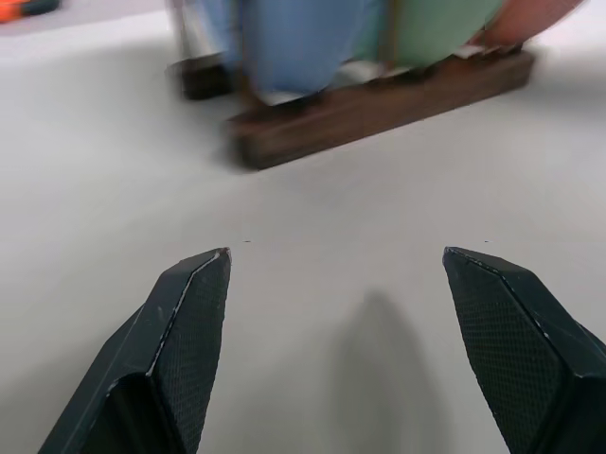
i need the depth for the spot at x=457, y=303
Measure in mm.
99 millimetres
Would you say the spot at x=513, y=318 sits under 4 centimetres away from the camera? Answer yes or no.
no
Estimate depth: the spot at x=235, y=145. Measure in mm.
179 millimetres
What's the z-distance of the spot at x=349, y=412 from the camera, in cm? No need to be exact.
9 centimetres
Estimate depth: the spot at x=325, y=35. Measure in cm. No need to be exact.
15 centimetres
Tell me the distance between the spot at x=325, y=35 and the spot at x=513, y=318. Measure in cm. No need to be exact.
12 centimetres
